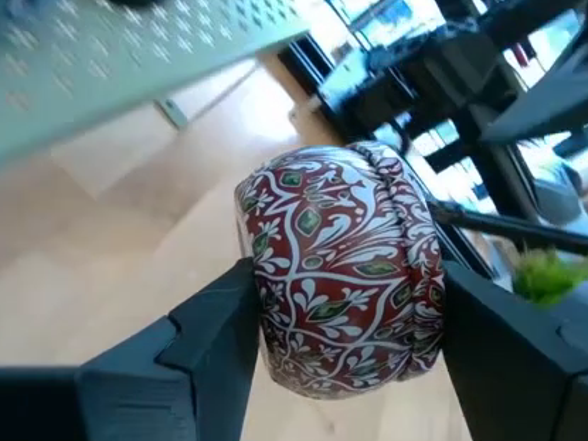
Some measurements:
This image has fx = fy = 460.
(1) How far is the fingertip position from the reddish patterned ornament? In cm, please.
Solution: 2.0 cm
